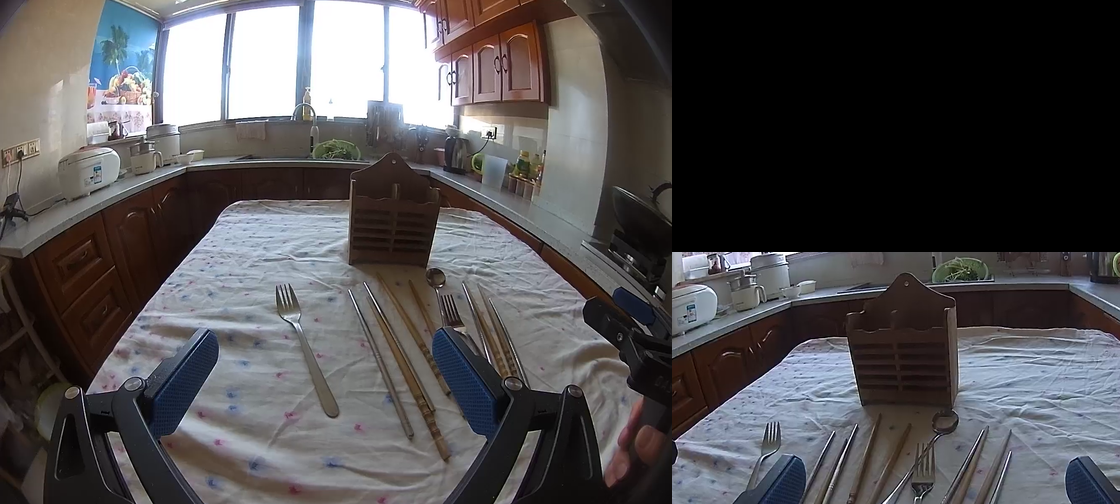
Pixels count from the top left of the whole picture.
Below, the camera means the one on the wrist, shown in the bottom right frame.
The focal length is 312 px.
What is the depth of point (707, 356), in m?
0.996
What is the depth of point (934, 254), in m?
1.746
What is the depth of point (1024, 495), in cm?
26.3
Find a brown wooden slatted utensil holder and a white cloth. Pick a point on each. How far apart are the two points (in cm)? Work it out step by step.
Brown wooden slatted utensil holder: at (904, 354), depth ≈ 42.0 cm
White cloth: at (1080, 405), depth ≈ 40.0 cm
Difference in the image plane ≈ 25.4 cm
Depth difference = 42.0 - 40.0 = 2.0 cm
Distance = √(difference in the image plane² + depth difference²) = √(25.4² + 2.0²) = 25.5 cm
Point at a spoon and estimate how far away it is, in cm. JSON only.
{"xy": [892, 500], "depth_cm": 27.3}
